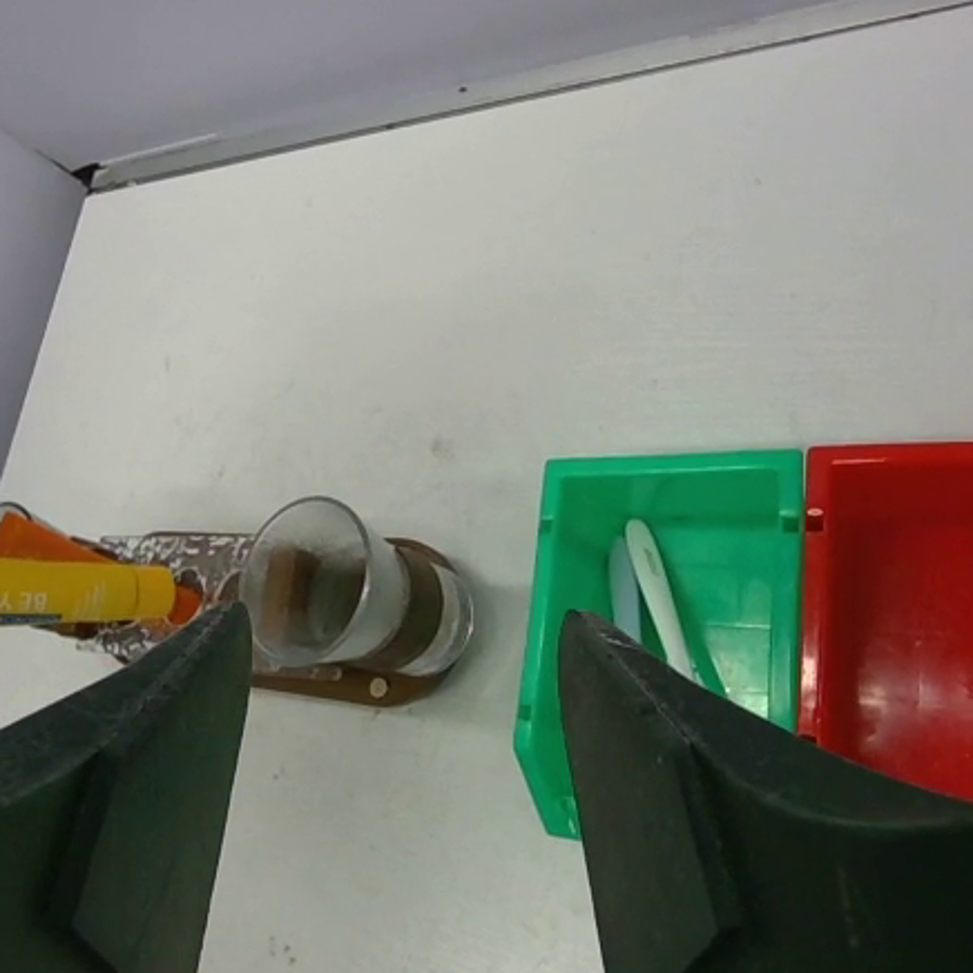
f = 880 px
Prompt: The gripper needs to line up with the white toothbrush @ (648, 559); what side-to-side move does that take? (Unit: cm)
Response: 12.4 centimetres to the right, more or less.

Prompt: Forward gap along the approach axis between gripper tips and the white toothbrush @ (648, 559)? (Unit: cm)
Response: 19.8 centimetres from the fingertips.

